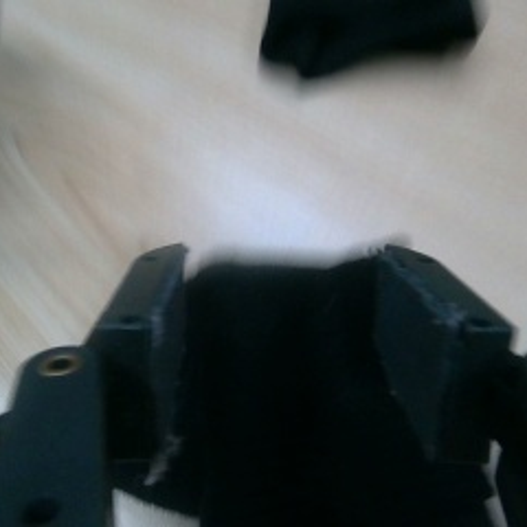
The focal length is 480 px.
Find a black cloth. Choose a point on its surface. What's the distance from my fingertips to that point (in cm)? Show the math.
Where the fingertips would meet: at (272, 291), depth ≈ 11.2 cm
Black cloth: at (323, 34), depth ≈ 20.2 cm
Ahead = object depth - fingertip depth = 20.2 - 11.2 = 9.0 cm
Right of the fingertips ≈ 2.9 cm
Down from the fingertips ≈ -10.4 cm
Total distance = sqrt(ahead^2 + right^2 + down^2) = sqrt(9.0^2 + 2.9^2 + (-10.4)^2) = 14.1 cm
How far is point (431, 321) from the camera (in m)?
0.078
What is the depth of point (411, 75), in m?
0.204
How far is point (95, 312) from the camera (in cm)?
15.4
